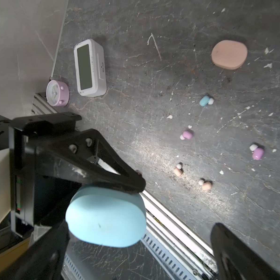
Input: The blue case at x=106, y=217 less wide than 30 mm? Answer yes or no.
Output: no
